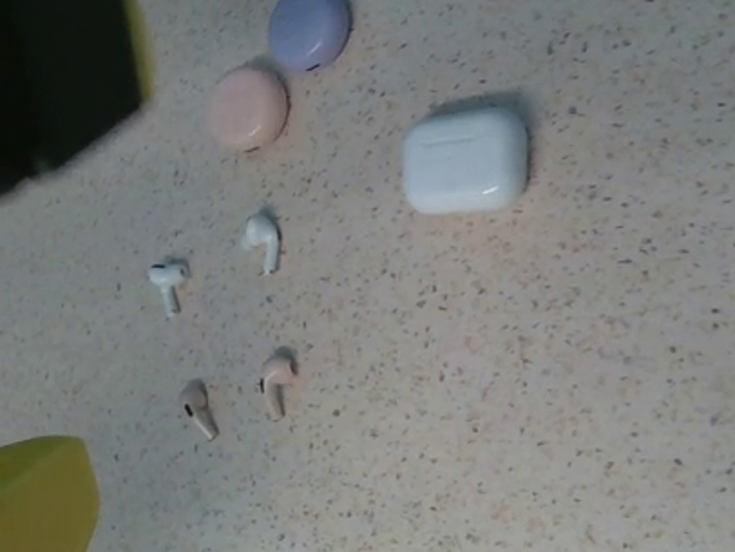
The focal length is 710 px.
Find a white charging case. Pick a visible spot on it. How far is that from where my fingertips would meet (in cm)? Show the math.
Where the fingertips would meet: at (435, 471), depth ≈ 9.3 cm
White charging case: at (464, 160), depth ≈ 30.4 cm
Forward = object depth − fingertip depth = 30.4 − 9.3 = 21.1 cm
Right of the fingertips ≈ 1.6 cm
Down from the fingertips ≈ -5.5 cm
Distance = √(forward² + right² + down²) = √(21.1² + 1.6² + (-5.5)²) = 21.9 cm
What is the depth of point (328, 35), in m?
0.367
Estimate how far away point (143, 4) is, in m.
0.493
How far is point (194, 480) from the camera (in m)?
0.391
